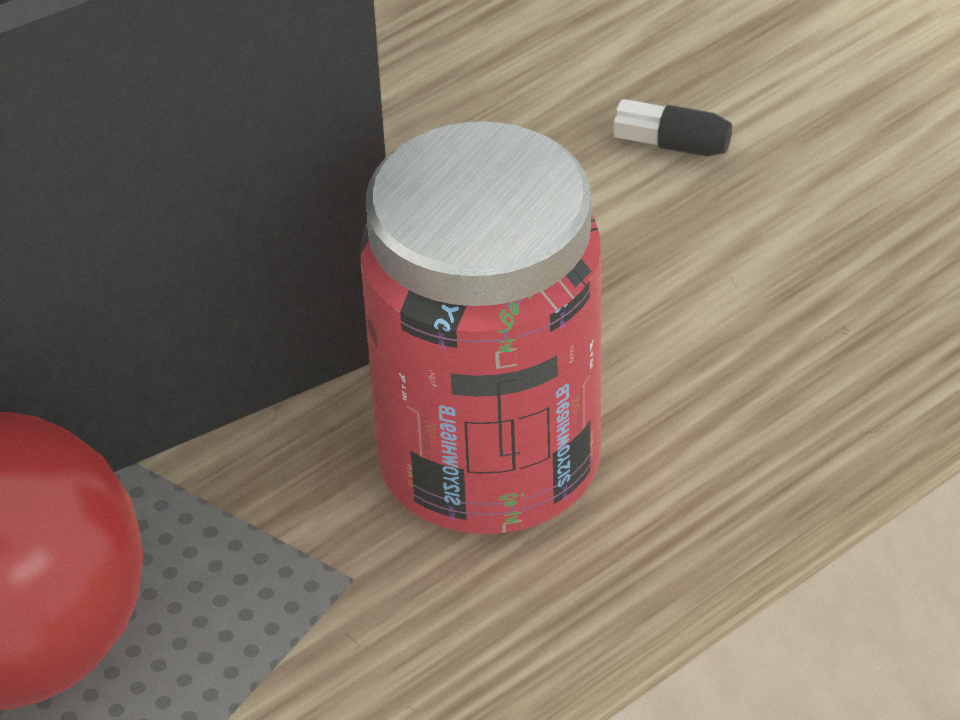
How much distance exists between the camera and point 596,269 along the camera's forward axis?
76.3 cm

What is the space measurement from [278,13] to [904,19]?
295mm

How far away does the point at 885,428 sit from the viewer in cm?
83.7

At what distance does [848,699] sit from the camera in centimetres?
155.4

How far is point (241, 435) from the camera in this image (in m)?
0.844

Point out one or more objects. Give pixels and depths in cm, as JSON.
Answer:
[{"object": "plug", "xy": [673, 128], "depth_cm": 91.5}]

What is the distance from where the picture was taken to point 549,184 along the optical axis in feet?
2.480

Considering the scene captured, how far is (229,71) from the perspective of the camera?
29.71 inches

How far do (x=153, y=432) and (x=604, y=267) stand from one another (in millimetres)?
155

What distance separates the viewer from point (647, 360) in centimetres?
86.0

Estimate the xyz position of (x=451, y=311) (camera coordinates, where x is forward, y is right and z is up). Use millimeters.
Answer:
(747, -8, 13)

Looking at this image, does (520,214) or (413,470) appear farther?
(413,470)

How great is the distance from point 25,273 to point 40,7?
83 millimetres

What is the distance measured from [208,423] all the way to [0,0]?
140 mm

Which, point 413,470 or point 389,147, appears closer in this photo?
point 413,470

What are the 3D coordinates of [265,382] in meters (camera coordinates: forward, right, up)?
(0.841, -0.064, -0.007)

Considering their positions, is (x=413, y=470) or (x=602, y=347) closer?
(x=413, y=470)

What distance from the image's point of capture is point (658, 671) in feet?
2.635
